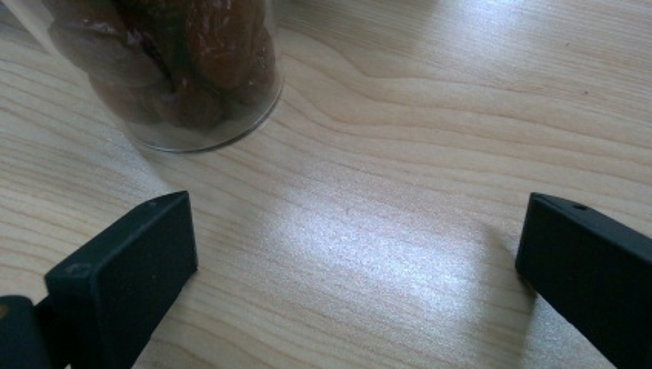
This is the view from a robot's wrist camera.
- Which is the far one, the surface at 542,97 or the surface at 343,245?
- The surface at 542,97
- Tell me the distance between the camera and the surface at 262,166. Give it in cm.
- Roughly 12.7 cm
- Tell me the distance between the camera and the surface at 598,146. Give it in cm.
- Roughly 12.8 cm
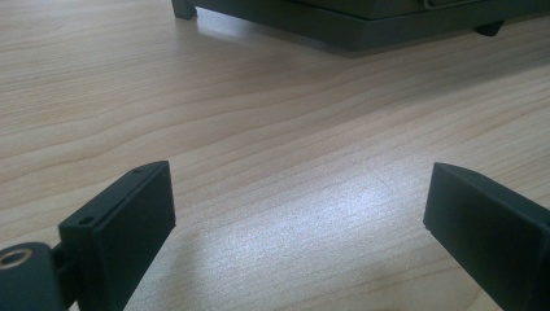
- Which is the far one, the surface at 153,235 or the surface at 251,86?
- The surface at 251,86
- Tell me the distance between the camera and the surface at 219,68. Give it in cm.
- Roughly 22.6 cm
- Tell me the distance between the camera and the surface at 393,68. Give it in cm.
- Roughly 23.5 cm
